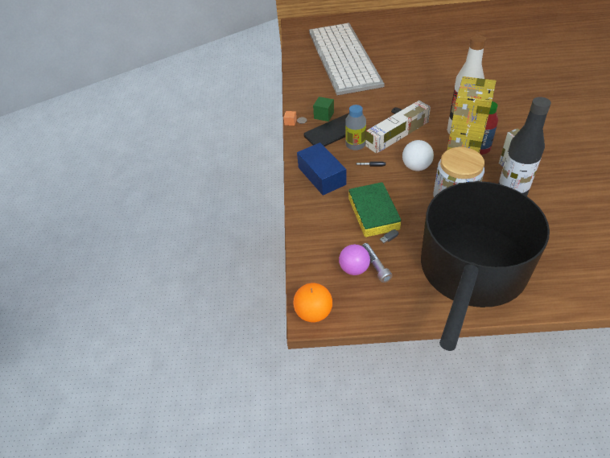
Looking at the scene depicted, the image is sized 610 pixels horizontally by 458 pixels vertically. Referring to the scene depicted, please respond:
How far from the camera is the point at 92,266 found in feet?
7.232

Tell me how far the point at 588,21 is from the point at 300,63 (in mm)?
869

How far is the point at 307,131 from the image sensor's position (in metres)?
1.227

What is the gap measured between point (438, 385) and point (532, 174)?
100.9 centimetres

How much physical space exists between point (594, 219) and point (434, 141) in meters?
0.375

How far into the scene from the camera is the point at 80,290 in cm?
211.7

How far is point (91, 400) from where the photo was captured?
1787 mm

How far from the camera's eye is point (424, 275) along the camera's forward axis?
929 millimetres

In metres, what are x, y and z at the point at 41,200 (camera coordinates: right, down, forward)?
(-1.324, -0.146, 2.516)

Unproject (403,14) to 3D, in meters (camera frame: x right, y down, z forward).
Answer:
(0.315, -0.684, 1.610)

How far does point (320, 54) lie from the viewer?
145.6cm

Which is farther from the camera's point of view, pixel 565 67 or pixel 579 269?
pixel 565 67

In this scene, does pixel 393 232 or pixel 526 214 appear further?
pixel 393 232

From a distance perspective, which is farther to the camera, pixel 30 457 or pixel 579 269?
pixel 30 457

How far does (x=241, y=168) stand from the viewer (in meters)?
2.572

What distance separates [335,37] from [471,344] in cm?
116.6

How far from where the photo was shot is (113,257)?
223.1 cm
